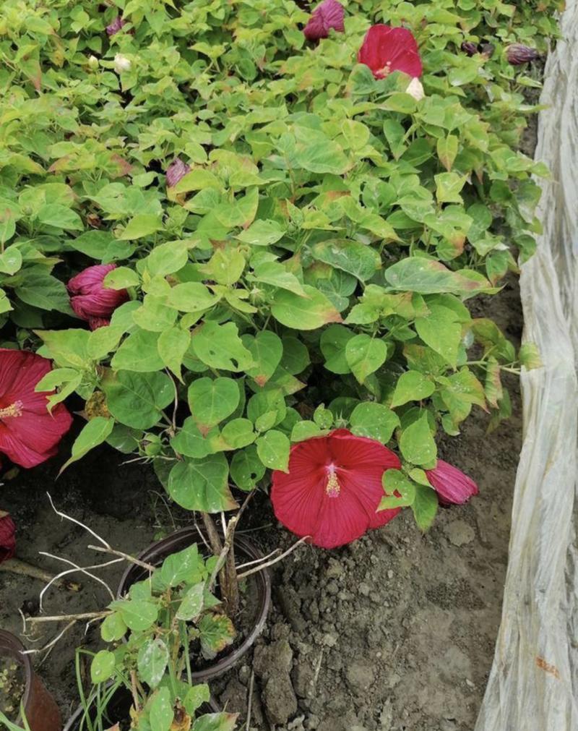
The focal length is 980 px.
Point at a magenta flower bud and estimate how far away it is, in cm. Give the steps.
Position in the image: (94, 293)
Edge pixels: (81, 271), (109, 317)
Size in pixels = sqrt((109 - 81)**2 + (317 - 271)**2) = 54 px
Actual size ~ 8.0 cm
Distance from the camera = focal length * actual size / size in pixels = 980 * 8.0 / 54 = 145.2 cm
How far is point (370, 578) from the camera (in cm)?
175.3
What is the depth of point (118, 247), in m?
1.538
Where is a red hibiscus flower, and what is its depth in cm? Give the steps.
Position in the image: (334, 487)
Edge pixels: (282, 523), (389, 450)
Size in pixels = sqrt((389 - 282)**2 + (523 - 450)**2) = 130 px
Actual size ~ 18.7 cm
Distance from the camera = focal length * actual size / size in pixels = 980 * 18.7 / 130 = 141.0 cm
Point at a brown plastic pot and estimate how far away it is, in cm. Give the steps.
Position in the image: (240, 554)
Edge pixels: (163, 539), (253, 643)
Size in pixels = sqrt((253 - 163)**2 + (643 - 539)**2) = 138 px
Actual size ~ 22.3 cm
Distance from the camera = focal length * actual size / size in pixels = 980 * 22.3 / 138 = 158.4 cm
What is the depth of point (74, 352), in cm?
141.6
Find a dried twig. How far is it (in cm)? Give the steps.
Position in the image: (74, 571)
Edge pixels: (48, 581), (123, 559)
Size in pixels = sqrt((123 - 48)**2 + (581 - 559)**2) = 78 px
Actual size ~ 12.3 cm
Distance from the camera = focal length * actual size / size in pixels = 980 * 12.3 / 78 = 154.5 cm
